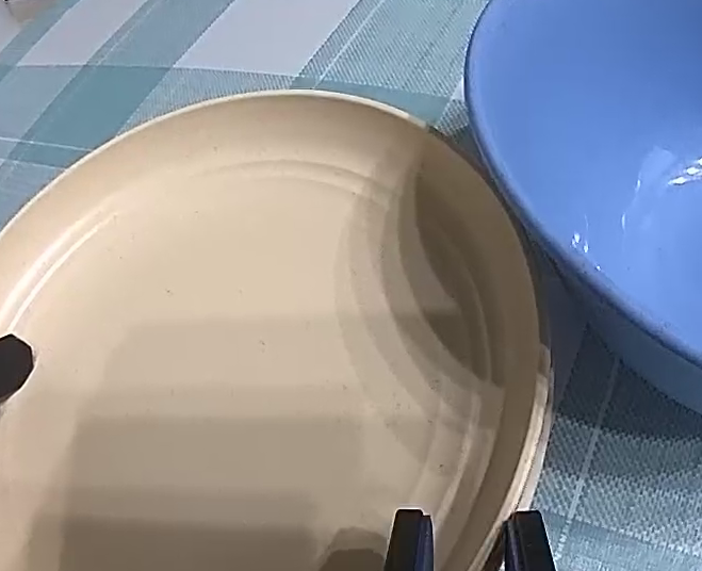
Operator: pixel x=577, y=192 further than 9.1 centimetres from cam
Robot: Yes
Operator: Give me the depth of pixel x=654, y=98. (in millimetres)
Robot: 195 millimetres
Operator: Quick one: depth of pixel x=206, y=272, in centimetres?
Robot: 21 centimetres
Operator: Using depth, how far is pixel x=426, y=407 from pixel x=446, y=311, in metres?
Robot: 0.03 metres
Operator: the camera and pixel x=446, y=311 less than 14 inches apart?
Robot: Yes
